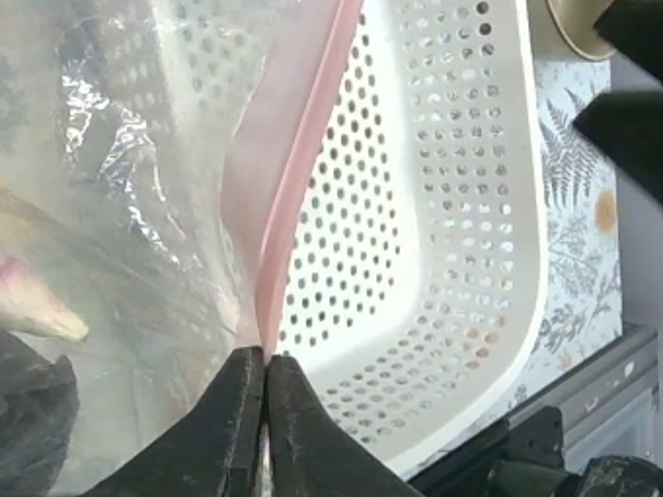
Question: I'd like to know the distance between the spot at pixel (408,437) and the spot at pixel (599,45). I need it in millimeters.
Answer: 335 mm

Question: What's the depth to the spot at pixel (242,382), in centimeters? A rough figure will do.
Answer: 12 cm

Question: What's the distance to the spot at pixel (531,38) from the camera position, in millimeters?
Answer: 536 mm

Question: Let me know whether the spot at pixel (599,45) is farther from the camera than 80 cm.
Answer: no

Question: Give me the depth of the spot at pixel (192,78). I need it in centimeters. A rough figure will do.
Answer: 28 cm

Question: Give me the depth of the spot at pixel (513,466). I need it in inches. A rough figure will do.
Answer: 23 in

